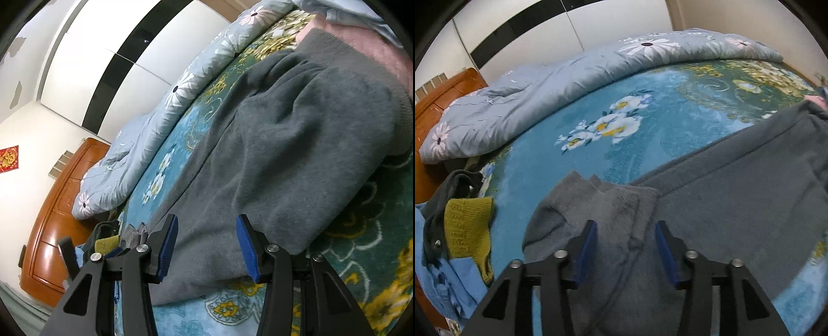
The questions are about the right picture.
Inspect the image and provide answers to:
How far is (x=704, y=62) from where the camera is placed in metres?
0.378

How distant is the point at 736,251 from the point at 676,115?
23.4cm

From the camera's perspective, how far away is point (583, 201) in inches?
6.73

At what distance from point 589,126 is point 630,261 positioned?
0.277 metres

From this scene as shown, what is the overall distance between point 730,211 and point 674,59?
495 millimetres

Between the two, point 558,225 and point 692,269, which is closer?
point 692,269

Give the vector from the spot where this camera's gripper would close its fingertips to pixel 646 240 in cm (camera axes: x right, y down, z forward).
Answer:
(2.1, 2.0, 1.1)

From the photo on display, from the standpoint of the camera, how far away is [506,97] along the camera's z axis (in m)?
0.520

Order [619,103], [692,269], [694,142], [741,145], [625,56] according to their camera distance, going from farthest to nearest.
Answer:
[625,56]
[619,103]
[694,142]
[741,145]
[692,269]

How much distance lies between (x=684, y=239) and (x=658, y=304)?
65 mm

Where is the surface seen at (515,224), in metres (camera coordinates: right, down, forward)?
(-0.197, 0.077, 0.231)

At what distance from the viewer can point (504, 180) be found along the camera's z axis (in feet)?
1.057

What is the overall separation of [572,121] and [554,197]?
25.0 cm

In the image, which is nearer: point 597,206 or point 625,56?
point 597,206

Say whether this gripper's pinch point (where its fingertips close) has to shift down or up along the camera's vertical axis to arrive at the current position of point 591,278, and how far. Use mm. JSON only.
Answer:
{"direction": "down", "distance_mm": 56}

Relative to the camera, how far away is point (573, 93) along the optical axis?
0.398 meters

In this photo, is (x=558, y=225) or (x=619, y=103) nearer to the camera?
(x=558, y=225)

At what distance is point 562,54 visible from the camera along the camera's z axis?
1.068m

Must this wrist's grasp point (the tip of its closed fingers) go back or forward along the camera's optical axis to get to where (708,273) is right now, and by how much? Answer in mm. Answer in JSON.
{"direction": "back", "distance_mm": 70}

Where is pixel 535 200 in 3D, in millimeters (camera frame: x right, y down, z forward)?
(-156, 34, 247)

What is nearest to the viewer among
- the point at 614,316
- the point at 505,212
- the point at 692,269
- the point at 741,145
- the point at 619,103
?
the point at 692,269

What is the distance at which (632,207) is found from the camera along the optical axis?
153mm

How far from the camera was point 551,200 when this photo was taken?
6.59 inches

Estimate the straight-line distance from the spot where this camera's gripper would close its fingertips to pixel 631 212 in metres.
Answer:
0.022

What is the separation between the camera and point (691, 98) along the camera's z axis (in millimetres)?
275

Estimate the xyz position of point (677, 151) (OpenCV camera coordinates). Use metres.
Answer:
(0.075, -0.043, 0.214)

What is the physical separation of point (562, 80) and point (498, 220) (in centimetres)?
46.2
